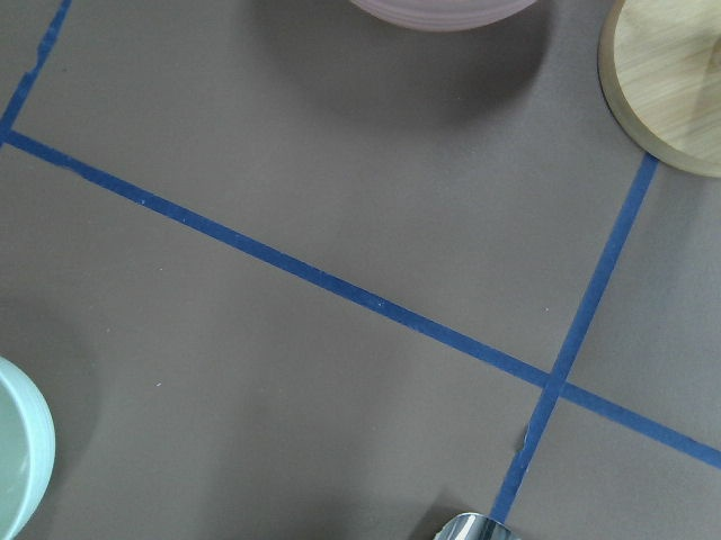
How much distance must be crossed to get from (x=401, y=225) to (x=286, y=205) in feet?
0.25

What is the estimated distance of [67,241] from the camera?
0.34 m

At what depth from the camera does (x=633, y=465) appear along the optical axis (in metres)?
0.32

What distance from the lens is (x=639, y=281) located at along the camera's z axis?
12.79 inches

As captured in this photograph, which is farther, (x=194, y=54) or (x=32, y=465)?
(x=194, y=54)

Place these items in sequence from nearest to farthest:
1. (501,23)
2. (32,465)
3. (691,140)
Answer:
(32,465) → (691,140) → (501,23)

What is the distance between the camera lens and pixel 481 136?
338 millimetres

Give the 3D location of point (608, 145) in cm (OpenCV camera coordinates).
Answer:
(15.8, -7.9, 33.3)

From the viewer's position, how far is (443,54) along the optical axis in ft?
1.13

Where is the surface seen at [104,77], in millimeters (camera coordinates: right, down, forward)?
(-175, -130, 354)

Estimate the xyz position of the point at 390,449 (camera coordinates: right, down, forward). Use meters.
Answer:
(0.018, 0.112, 0.322)

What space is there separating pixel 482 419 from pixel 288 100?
24.0 centimetres

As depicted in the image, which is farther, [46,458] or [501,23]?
[501,23]

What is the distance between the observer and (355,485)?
0.32 m

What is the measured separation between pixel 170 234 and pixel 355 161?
130 mm

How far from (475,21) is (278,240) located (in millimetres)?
176

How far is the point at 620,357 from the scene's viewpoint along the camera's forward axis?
0.32 m

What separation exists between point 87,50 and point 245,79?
0.11m

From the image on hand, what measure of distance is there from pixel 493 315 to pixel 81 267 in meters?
0.27

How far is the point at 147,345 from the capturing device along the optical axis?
1.097 ft

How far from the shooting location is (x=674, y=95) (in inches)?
12.70

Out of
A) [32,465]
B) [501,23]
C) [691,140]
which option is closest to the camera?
[32,465]
